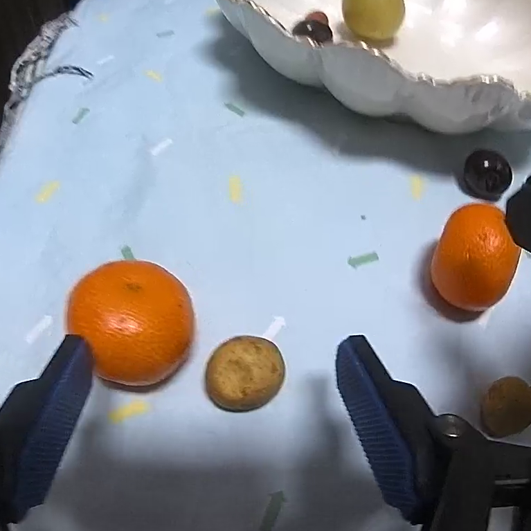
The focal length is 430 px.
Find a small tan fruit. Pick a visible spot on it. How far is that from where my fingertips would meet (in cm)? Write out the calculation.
Where the fingertips would meet: pixel (212, 341), depth ≈ 13.1 cm
Small tan fruit: pixel (244, 372), depth ≈ 12.9 cm
Forward = object depth - fingertip depth = 12.9 - 13.1 = -0.2 cm
Right of the fingertips ≈ 1.0 cm
Down from the fingertips ≈ 1.0 cm
Distance = √(forward² + right² + down²) = √((-0.2)² + 1.0² + 1.0²) = 1.4 cm
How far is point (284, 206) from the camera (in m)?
0.194
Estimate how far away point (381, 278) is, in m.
0.168
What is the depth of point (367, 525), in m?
0.109
